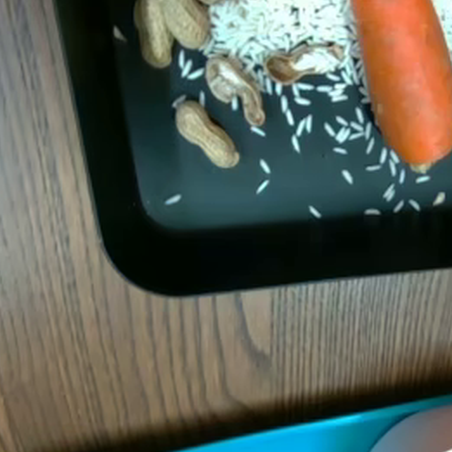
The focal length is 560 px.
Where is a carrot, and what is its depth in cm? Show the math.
Location: (406, 54)
Endpoints: (368, 78), (451, 62)
Size in pixels = sqrt((451 - 368)**2 + (78 - 62)**2) = 85 px
True size ~ 2.9 cm
Depth = focal length * true size / size in pixels = 560 * 2.9 / 85 = 19.1 cm
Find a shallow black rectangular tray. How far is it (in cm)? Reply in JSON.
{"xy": [222, 246], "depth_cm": 22.6}
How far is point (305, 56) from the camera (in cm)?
20.2
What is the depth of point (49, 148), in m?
0.206
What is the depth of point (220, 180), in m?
0.220
